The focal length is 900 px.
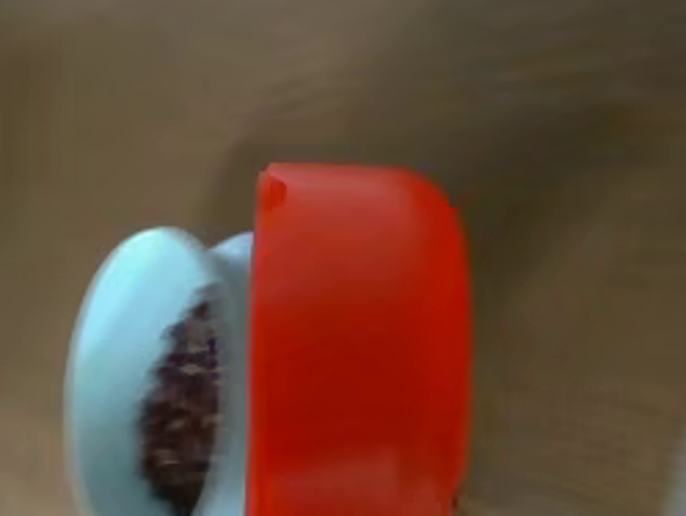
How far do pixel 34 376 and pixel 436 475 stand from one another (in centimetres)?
54.5

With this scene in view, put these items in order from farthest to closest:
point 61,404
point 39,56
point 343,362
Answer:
point 39,56
point 61,404
point 343,362

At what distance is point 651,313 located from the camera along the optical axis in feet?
0.878

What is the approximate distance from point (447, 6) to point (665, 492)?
194 millimetres

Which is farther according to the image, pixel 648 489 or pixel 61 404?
pixel 61 404

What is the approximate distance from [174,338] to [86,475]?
6.7 centimetres

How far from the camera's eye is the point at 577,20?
305mm

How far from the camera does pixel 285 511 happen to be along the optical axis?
10.7 cm

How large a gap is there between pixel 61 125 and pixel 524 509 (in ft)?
1.497

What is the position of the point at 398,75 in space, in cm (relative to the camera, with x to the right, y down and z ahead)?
(2.1, -7.1, 36.7)

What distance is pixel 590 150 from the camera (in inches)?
11.52

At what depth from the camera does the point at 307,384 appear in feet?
0.354

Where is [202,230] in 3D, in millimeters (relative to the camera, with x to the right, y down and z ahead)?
(-74, -13, 463)

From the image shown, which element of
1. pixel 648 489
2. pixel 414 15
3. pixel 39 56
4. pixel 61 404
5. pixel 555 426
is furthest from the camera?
pixel 39 56

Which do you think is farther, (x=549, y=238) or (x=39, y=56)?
(x=39, y=56)

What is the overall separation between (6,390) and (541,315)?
0.476 meters

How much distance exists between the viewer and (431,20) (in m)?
0.356

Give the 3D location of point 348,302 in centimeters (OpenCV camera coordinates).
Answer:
(0.0, 0.6, 11.3)

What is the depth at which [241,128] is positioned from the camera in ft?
1.469

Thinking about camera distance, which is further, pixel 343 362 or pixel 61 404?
pixel 61 404

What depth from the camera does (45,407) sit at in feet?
1.922

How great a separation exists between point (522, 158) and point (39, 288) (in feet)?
1.362

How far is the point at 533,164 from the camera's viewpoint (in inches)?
12.18
